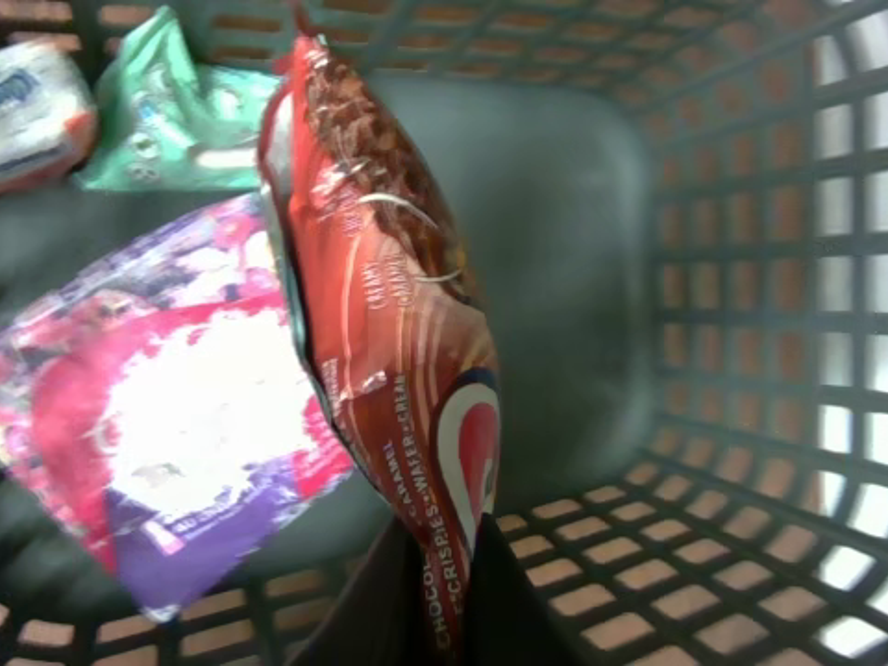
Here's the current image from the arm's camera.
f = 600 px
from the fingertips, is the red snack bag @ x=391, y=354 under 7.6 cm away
Yep

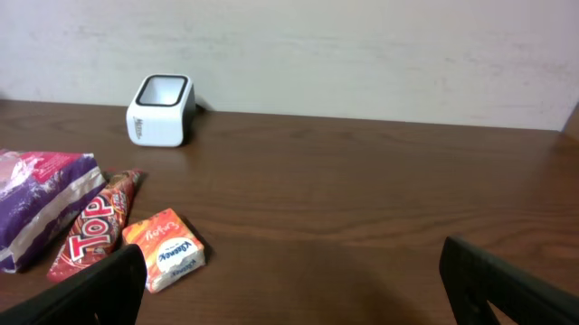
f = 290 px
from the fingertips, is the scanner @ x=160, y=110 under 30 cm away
Nope

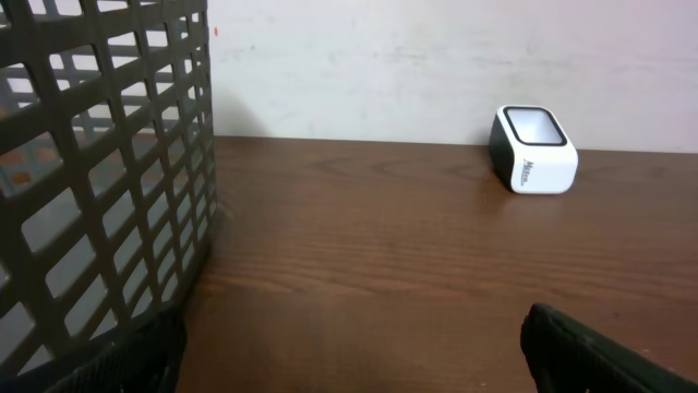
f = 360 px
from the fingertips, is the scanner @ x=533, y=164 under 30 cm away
Nope

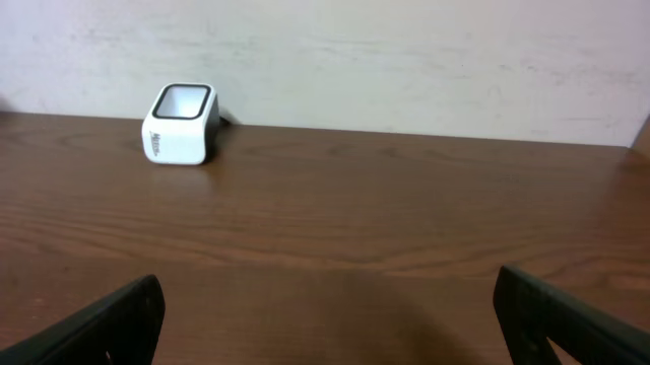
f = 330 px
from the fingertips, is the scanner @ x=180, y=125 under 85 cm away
Yep

